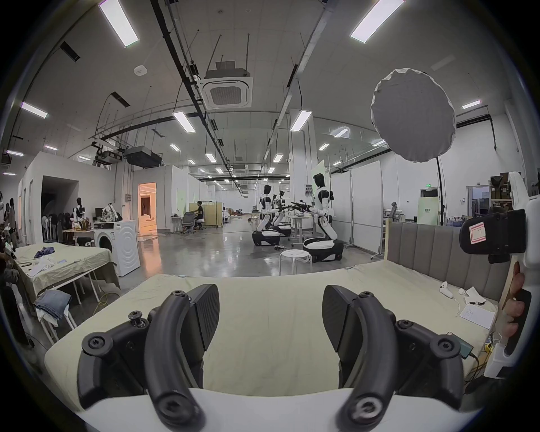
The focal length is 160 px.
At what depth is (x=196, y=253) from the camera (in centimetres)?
351.0

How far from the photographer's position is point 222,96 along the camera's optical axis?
2.557 metres

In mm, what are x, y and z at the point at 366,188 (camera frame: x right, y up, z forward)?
(1977, 582, 2869)

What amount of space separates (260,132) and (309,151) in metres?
2.930

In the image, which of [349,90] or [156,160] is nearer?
[349,90]

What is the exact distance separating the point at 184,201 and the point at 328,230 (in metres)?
7.329

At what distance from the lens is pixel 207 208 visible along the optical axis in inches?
303.14

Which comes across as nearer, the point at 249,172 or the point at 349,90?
the point at 349,90

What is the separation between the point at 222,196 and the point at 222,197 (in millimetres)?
66

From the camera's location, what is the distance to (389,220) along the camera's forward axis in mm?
1168

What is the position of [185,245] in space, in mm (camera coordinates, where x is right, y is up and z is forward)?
(-2466, -849, 4210)

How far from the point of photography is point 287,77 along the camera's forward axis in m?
3.905

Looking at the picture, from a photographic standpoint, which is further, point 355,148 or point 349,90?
point 355,148

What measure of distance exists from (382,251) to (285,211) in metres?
3.302

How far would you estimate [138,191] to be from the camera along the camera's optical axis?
233.54 inches

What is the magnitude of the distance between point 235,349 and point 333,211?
4424 millimetres

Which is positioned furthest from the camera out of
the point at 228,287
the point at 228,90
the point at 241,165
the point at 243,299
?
the point at 241,165

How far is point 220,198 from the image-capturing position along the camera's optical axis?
8.024m

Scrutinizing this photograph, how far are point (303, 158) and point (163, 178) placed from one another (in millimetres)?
6325

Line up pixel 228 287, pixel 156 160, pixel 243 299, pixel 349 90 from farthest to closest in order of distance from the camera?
pixel 156 160
pixel 349 90
pixel 228 287
pixel 243 299

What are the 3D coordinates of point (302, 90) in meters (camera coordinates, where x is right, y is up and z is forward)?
(1.170, 4.551, 4.499)

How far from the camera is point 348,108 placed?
5.288 m

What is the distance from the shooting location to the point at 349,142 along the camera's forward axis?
8.149 meters
